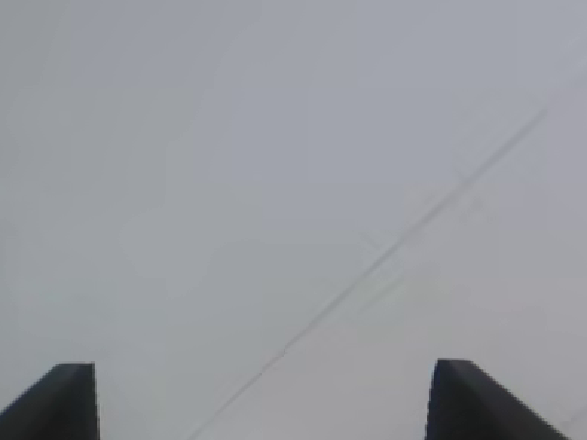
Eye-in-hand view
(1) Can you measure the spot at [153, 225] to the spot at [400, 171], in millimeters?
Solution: They're about 170 millimeters apart.
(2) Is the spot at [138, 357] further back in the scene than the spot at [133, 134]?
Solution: Yes
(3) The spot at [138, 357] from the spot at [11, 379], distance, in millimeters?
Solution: About 85 millimeters.
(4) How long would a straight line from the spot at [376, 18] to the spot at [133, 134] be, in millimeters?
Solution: That's roughly 165 millimeters.
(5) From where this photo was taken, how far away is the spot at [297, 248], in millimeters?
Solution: 523 millimeters or so.
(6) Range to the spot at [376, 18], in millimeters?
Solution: 477 millimeters.
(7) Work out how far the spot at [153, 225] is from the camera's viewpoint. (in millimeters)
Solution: The spot at [153, 225] sits about 481 millimeters away.
